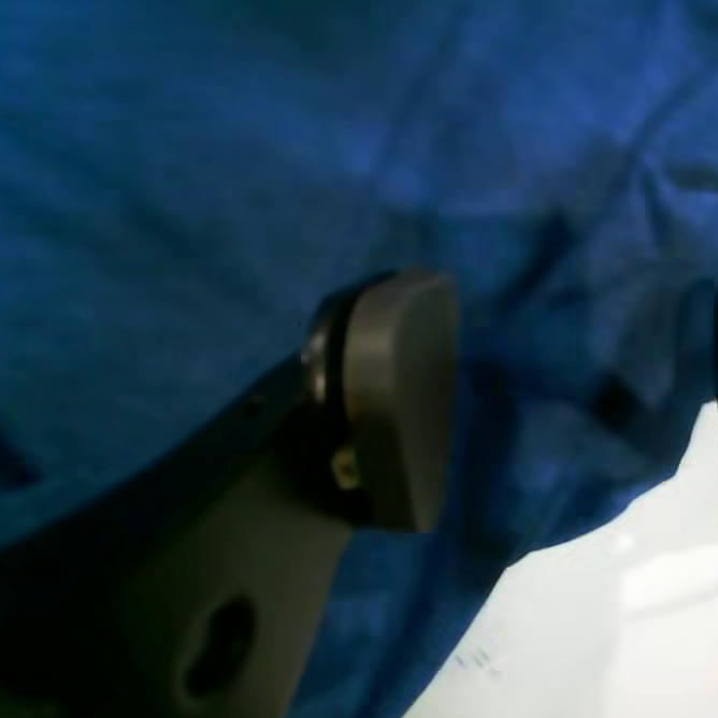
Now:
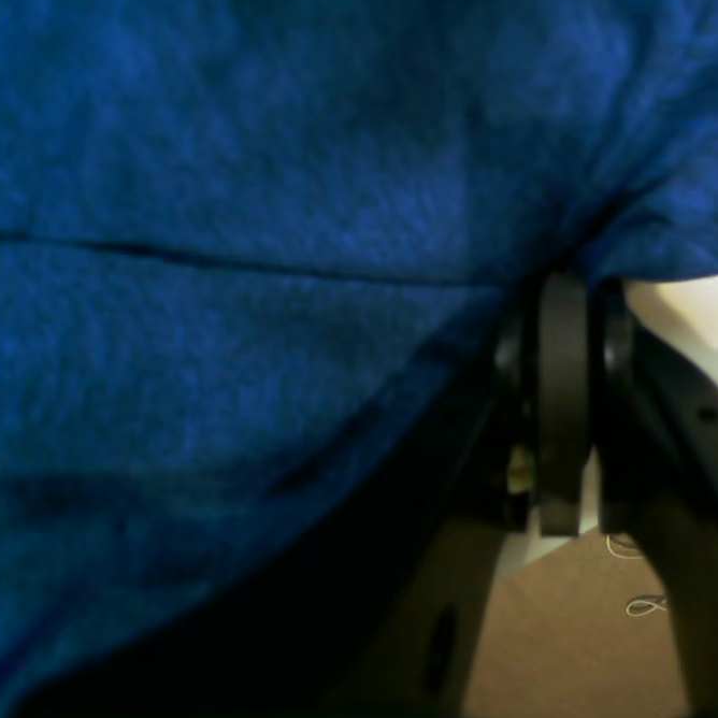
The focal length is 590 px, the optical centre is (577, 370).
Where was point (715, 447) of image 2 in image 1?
on the gripper
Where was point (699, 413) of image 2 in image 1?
on the gripper
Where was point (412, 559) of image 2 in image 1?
on the gripper
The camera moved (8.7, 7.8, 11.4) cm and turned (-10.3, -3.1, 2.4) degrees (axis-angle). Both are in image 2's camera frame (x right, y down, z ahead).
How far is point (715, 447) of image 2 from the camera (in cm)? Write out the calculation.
In image 1: it moves with the camera, so can't triangulate
Depth ≈ 7.5 cm
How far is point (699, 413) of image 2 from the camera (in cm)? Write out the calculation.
In image 1: it moves with the camera, so can't triangulate
Depth ≈ 8.3 cm
